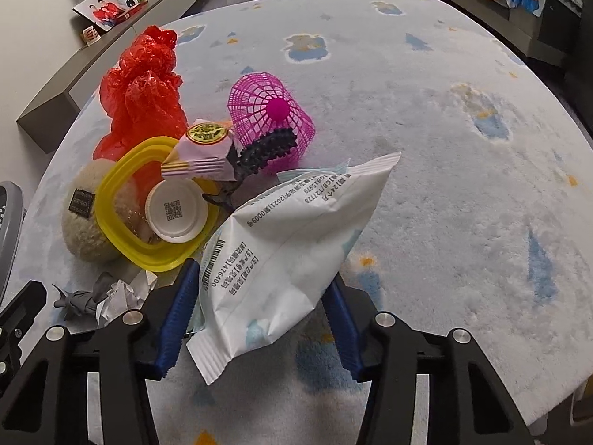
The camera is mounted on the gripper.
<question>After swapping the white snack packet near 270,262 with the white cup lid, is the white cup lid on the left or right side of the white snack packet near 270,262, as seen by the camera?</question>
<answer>right</answer>
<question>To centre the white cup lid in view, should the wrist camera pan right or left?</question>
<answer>left</answer>
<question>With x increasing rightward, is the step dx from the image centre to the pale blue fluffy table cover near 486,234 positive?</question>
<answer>yes</answer>
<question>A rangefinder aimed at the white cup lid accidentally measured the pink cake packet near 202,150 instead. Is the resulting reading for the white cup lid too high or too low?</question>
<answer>too low</answer>
